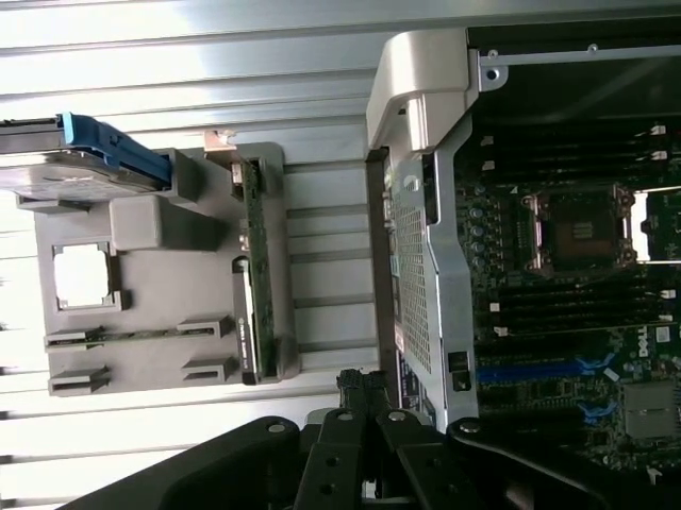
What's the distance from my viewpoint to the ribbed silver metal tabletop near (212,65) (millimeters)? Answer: approximately 365 millimeters
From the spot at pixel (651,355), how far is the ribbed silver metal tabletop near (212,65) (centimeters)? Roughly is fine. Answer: approximately 46 centimeters
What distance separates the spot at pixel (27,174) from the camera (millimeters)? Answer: approximately 237 millimeters
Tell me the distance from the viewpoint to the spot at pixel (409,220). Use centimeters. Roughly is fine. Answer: approximately 26 centimeters
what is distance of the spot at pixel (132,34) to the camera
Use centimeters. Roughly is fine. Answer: approximately 36 centimeters
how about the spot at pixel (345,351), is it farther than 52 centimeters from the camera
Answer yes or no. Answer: no
